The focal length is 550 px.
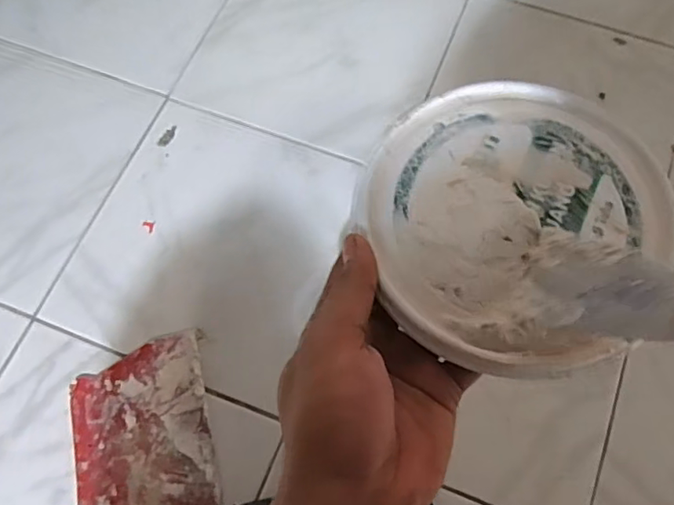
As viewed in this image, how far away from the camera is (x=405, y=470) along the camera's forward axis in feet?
0.787

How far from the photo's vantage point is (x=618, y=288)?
233 mm

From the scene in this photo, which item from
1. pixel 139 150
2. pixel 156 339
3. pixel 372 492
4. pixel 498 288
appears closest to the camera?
pixel 372 492

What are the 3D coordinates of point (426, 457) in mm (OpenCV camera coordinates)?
(41, 93, 246)

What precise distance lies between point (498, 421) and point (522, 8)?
0.535 meters

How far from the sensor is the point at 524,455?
1.762 feet

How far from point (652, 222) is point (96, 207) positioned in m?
0.586

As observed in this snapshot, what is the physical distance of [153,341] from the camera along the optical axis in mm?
589

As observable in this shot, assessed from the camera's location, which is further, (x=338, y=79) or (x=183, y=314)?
(x=338, y=79)

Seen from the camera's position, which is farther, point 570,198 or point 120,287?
point 120,287

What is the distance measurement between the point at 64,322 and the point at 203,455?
0.700 feet

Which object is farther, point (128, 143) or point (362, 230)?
point (128, 143)

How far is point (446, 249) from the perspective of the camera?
0.283m

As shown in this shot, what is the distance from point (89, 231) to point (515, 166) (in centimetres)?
51.5

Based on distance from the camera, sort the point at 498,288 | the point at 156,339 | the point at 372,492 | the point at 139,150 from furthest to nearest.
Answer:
the point at 139,150 > the point at 156,339 > the point at 498,288 > the point at 372,492

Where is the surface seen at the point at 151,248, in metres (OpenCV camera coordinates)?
(-0.205, -0.005, 0.632)

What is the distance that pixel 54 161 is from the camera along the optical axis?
68.4cm

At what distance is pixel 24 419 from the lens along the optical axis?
0.579m

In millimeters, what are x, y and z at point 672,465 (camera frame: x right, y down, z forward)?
(337, 214, 529)

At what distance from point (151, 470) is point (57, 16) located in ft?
1.958

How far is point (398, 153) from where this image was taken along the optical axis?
316 mm

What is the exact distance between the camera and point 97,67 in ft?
2.424

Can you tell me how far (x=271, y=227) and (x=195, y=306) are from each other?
122mm
